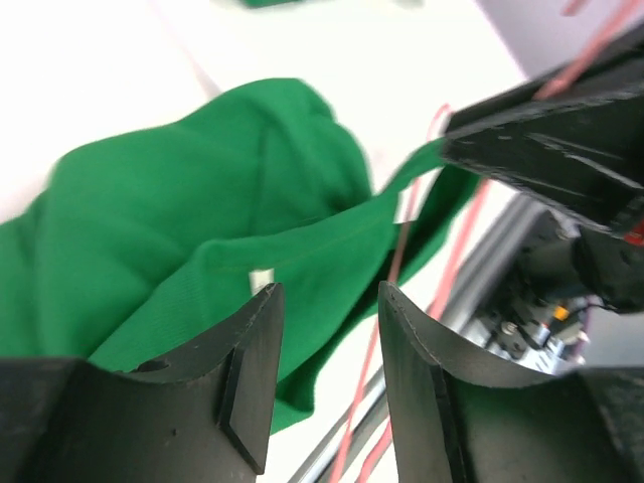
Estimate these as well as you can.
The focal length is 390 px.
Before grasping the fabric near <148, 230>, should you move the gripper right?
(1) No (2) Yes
(1) No
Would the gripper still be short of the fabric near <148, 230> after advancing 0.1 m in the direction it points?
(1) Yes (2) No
(2) No
